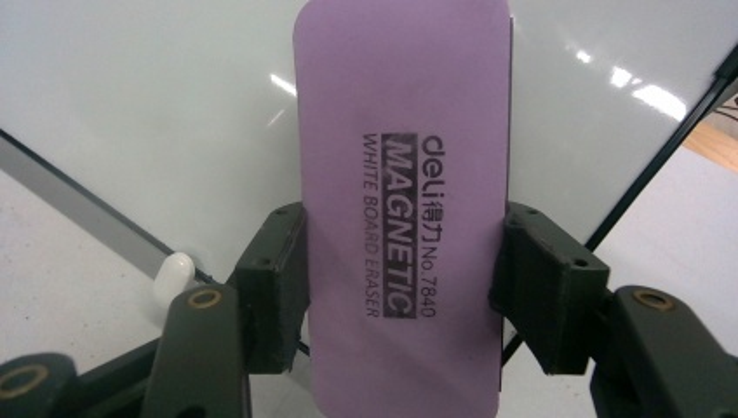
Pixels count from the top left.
Question: farther from camera: the point at column 716, row 222 than the point at column 93, row 67?
Answer: yes

Question: depth from camera for the point at column 274, row 340
In m, please.
Answer: 0.069 metres

Question: closer one? the point at column 30, row 169 / the point at column 611, row 223
Answer: the point at column 611, row 223

Question: Give me the range from the camera to the point at column 211, row 63. In m, please.
Answer: 0.130 metres

Question: The point at column 72, row 267 — depth (m)?
Answer: 0.162 metres

Question: How far is the point at column 211, row 63 to the point at column 611, row 223 (m)?
Answer: 0.137 metres

